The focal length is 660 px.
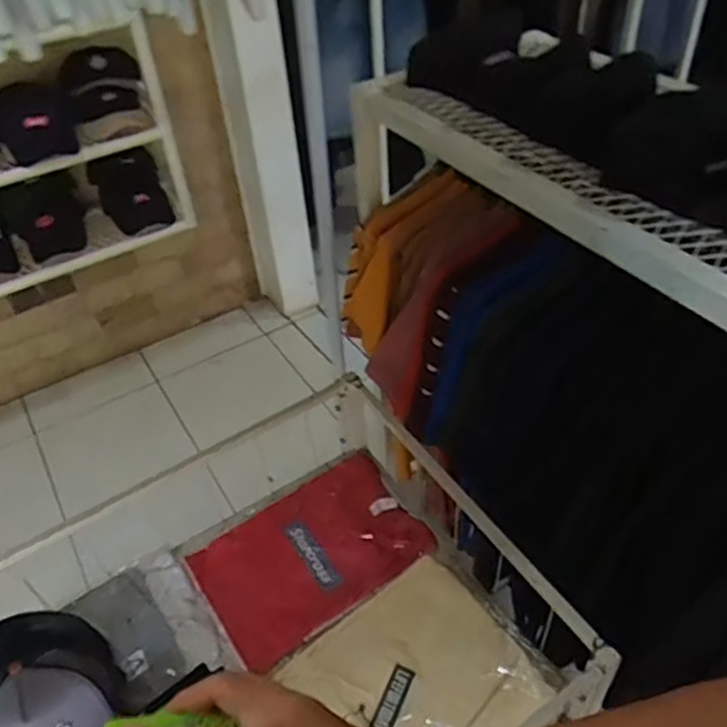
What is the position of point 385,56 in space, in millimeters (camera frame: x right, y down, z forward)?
(67, -921, 1989)

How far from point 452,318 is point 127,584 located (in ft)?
2.17

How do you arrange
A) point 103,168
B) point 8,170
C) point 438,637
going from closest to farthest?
point 438,637 < point 8,170 < point 103,168

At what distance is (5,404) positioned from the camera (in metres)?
2.08

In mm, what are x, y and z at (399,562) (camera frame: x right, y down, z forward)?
(59, 324, 1078)

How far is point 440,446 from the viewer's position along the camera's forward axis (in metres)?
1.11

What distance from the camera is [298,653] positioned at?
3.189ft

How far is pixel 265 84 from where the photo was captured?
1.70 metres

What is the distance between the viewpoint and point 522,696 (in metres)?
0.87

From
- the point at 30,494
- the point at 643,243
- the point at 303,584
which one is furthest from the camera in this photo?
the point at 30,494

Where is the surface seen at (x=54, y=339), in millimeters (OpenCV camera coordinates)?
(-977, -76, 2098)

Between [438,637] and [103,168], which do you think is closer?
[438,637]

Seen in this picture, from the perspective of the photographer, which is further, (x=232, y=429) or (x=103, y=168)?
(x=232, y=429)

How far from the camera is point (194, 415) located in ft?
6.93

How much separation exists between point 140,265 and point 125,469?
633 millimetres

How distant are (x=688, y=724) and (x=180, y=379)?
199.9cm

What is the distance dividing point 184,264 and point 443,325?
136.1 centimetres

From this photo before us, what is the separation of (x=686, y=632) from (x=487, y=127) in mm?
661

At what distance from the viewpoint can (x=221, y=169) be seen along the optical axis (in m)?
2.03

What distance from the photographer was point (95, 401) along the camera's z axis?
7.014 feet

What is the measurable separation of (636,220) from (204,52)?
1.41 meters

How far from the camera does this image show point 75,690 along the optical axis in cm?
82.8

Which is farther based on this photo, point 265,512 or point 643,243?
point 265,512
